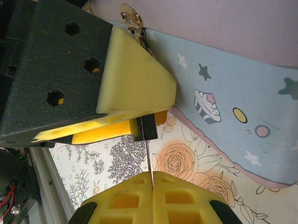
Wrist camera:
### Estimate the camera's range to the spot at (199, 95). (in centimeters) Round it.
8 cm

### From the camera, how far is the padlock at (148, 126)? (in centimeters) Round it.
9 cm

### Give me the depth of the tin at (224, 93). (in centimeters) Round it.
6 cm

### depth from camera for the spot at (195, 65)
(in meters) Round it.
0.07 m

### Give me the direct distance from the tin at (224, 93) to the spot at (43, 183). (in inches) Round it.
12 in

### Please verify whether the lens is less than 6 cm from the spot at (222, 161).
No

